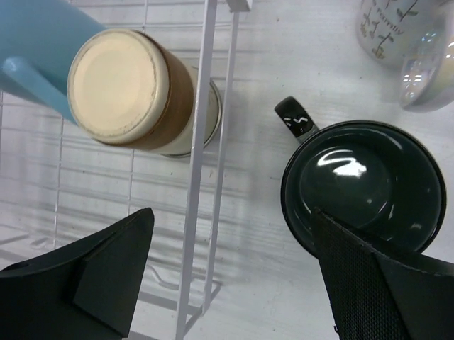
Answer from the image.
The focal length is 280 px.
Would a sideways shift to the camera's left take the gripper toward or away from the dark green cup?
Away from
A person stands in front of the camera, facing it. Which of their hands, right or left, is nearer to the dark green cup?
Left
